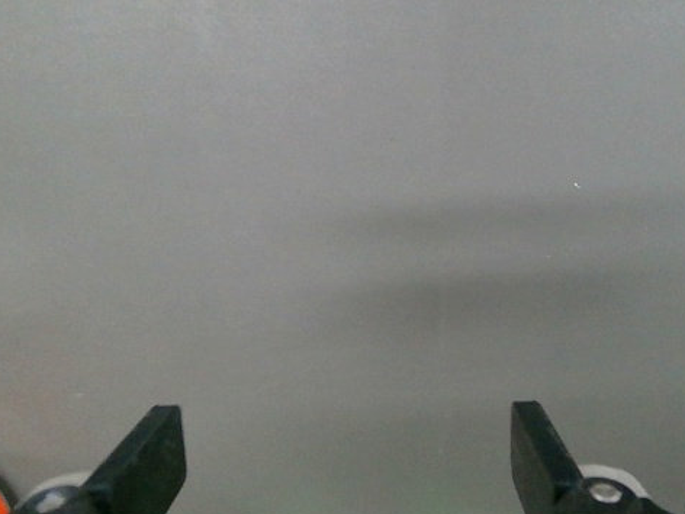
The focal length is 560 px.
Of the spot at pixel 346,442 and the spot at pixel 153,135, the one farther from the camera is the spot at pixel 346,442.
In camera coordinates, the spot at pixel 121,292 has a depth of 22 inches.
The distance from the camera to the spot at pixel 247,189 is 21 inches.
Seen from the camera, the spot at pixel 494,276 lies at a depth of 22 inches.
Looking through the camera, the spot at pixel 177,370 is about 23 inches away.
